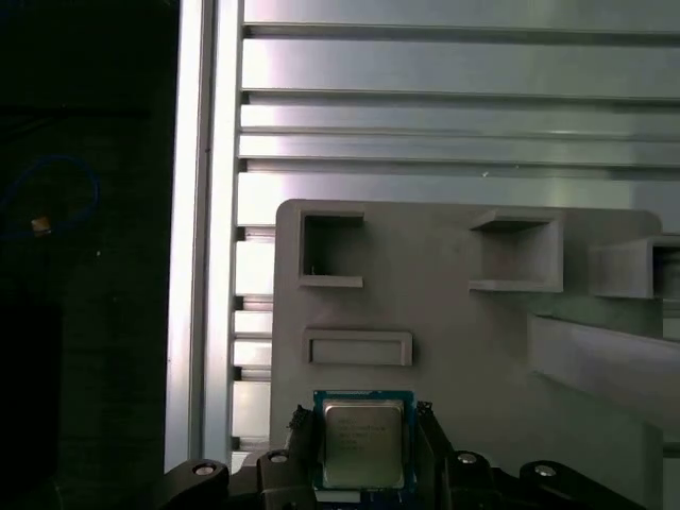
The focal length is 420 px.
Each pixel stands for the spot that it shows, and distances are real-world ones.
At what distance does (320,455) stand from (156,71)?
1.226 meters

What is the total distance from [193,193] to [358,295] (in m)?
0.112

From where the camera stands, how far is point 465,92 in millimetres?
245

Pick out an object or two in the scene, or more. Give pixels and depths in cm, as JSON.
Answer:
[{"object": "cpu", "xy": [361, 444], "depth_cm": 14.6}]

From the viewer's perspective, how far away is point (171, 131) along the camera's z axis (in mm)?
1112

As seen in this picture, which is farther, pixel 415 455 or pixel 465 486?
pixel 415 455

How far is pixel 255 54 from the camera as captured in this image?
0.246m

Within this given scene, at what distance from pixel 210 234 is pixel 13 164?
3.924 ft

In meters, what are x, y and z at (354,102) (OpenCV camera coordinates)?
(0.008, -0.093, 0.246)

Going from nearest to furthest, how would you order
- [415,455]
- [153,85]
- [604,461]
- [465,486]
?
[465,486]
[415,455]
[604,461]
[153,85]

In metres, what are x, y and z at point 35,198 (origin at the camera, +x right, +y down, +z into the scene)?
(-0.807, -0.165, 1.100)

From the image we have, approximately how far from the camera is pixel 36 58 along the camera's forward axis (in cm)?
111.7

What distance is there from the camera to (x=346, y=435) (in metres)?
0.146

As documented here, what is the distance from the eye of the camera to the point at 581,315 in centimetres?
23.4

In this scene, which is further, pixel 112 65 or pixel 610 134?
pixel 112 65

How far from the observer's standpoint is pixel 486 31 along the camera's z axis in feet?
0.807

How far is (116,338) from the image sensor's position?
3.559 ft

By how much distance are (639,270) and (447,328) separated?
96 mm
